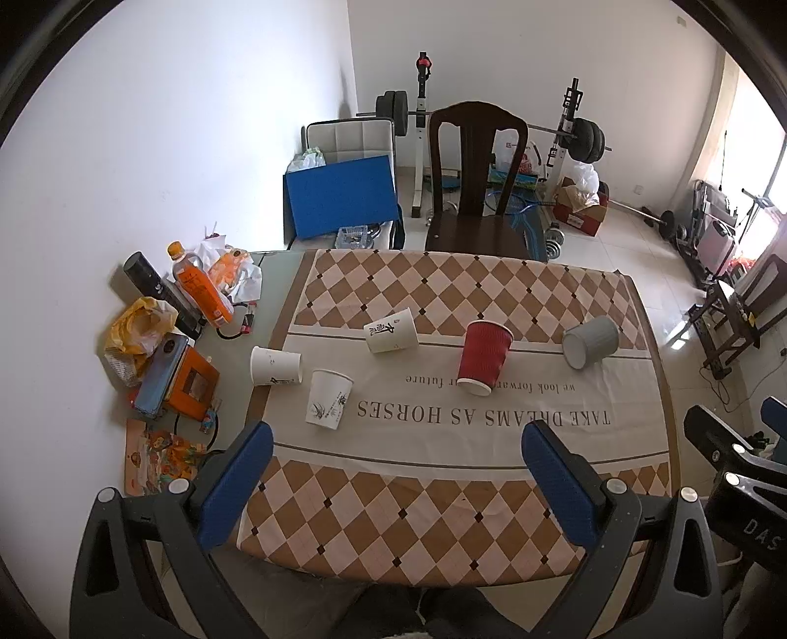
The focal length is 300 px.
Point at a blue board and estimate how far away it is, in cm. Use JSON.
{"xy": [341, 196], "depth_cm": 113.8}
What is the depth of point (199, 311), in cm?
62.6
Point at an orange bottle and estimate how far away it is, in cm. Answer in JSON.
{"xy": [198, 285], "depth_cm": 50.3}
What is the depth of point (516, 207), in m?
1.71
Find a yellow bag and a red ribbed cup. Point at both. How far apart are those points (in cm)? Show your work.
Yellow bag: pixel (137, 324), depth: about 42.6 cm
Red ribbed cup: pixel (482, 356), depth: about 48.4 cm
Gap across the image: about 64.3 cm
Depth gap = 48.4 - 42.6 = 5.8 cm
Straight-line distance = sqrt(gap across the image^2 + depth gap^2) = sqrt(64.3^2 + 5.8^2) = 64.6 cm
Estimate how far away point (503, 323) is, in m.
0.60
